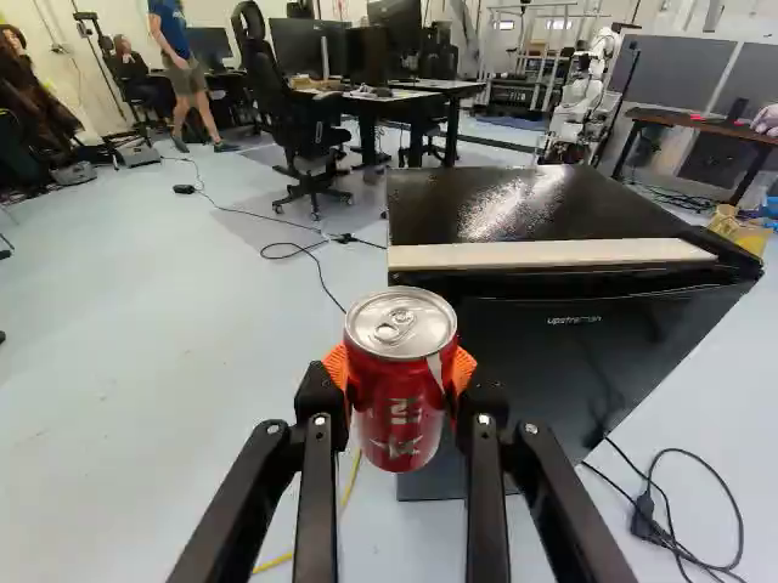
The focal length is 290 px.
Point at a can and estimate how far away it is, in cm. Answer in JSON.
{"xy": [390, 428], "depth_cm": 16.9}
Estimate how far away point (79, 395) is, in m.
1.10
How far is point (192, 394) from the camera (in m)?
1.12
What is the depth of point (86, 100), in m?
3.81
